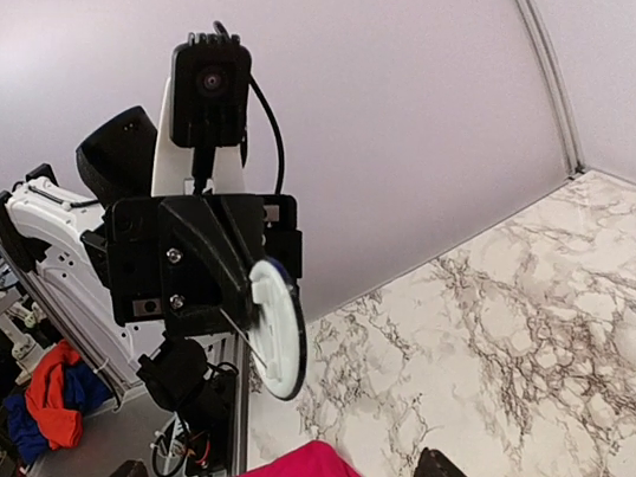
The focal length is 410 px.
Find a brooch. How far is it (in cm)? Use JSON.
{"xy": [279, 329], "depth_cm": 11.2}
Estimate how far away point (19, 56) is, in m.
0.527
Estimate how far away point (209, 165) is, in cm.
20.0
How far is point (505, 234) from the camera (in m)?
0.568
